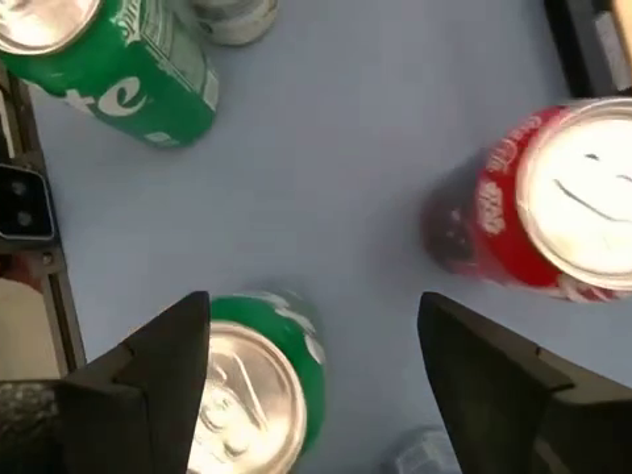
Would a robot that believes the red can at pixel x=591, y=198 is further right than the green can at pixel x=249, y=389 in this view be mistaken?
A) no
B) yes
A)
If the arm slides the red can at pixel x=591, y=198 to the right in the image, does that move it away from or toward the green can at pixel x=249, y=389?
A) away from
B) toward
A)
